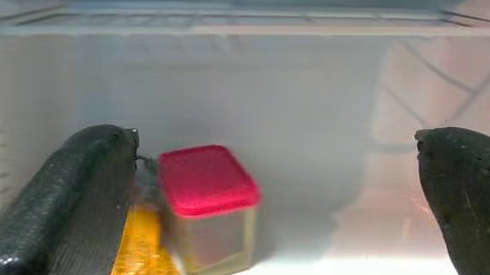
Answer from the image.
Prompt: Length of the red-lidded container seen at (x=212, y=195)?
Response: 10.7 centimeters

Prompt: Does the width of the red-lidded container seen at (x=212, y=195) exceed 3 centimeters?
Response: Yes

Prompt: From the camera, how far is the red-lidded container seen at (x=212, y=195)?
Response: 29.8 centimeters

